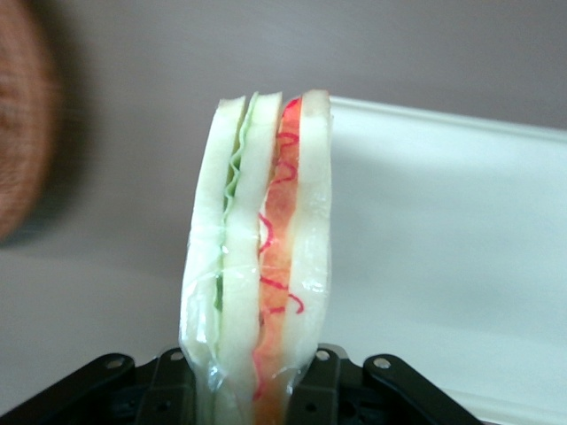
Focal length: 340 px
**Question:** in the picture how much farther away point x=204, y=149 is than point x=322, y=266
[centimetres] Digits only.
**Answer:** 17.9

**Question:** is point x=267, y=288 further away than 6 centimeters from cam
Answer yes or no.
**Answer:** yes

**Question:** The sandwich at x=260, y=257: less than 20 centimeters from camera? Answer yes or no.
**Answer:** yes

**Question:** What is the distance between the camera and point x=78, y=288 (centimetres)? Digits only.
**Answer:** 34.8

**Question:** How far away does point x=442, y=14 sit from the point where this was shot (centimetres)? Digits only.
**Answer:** 23.8

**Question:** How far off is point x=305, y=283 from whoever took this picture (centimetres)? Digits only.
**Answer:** 10.7

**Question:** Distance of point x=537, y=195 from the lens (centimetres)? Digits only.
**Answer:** 26.6

